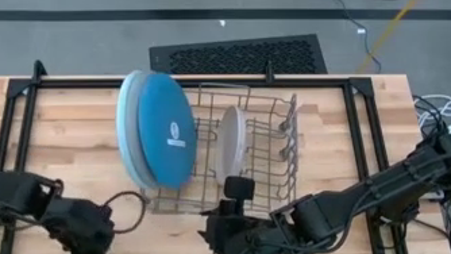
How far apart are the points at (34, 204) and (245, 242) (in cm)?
36.6
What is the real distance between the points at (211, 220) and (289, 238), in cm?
13.0
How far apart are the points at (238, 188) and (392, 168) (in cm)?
24.3
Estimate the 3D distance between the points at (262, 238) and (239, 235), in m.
0.038
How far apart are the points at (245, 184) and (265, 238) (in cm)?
16.3
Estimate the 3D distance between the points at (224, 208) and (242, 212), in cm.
3.2
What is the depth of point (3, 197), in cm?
71.4
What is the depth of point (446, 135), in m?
0.685
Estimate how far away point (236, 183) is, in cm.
74.5
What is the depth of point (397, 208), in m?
0.882
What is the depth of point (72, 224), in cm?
71.1
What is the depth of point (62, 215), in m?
0.723
